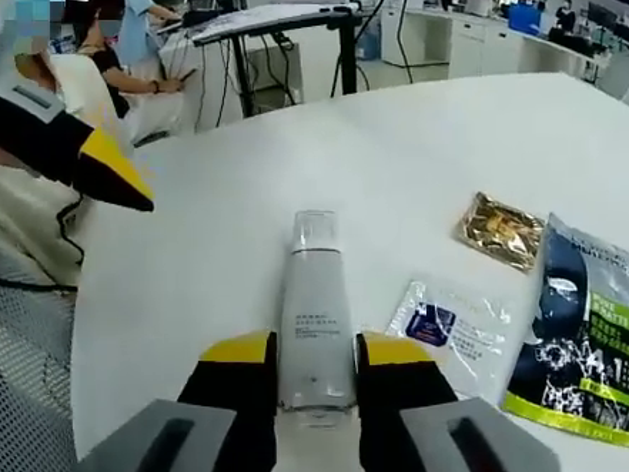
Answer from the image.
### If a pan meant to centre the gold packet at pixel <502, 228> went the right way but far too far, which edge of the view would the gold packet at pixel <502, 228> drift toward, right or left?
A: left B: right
A

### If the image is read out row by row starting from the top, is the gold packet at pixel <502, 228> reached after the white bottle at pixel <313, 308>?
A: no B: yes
A

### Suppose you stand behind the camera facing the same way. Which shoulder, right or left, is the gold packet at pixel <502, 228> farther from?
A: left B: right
A

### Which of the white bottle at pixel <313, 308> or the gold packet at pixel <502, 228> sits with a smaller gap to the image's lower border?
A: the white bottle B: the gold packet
A

